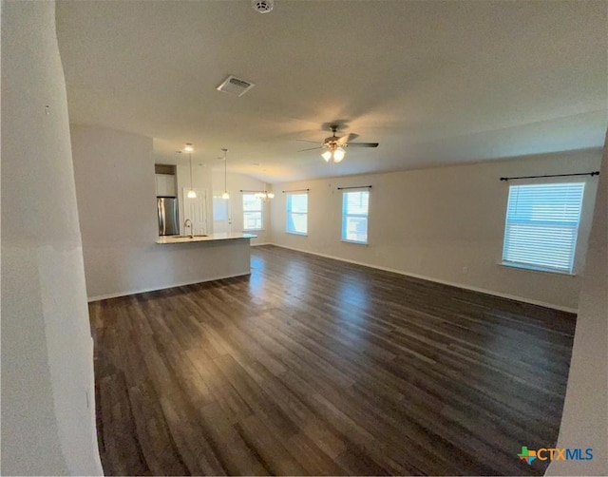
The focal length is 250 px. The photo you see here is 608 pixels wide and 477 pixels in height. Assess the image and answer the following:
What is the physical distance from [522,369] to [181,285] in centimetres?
504

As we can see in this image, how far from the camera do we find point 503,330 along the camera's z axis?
320 cm

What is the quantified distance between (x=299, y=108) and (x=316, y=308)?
272 cm

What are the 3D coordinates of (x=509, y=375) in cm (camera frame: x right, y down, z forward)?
(193, 129, 233)

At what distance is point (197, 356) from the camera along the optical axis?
2.51 m

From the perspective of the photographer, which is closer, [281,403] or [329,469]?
[329,469]

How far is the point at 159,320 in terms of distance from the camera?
3.27m

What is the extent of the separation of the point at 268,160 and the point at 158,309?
398 centimetres

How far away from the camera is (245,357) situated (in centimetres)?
251

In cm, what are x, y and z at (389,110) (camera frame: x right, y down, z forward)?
(94, -142, 275)

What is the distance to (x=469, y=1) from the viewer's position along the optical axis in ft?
4.25

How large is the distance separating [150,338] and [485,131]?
5012 millimetres

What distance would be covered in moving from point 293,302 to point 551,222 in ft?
14.1

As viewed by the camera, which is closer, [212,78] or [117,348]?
[212,78]

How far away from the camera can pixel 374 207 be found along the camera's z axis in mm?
6414

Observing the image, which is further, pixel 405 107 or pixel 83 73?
pixel 405 107

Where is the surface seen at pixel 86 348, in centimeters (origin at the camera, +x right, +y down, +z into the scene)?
(-136, 69, 155)

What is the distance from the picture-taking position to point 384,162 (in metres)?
5.30

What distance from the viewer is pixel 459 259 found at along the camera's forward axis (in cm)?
496

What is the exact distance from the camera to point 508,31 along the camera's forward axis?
4.90 ft

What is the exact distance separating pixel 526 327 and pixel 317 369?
298 centimetres

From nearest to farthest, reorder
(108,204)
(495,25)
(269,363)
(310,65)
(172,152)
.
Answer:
1. (495,25)
2. (310,65)
3. (269,363)
4. (108,204)
5. (172,152)

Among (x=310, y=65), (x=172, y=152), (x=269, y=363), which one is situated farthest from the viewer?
(x=172, y=152)
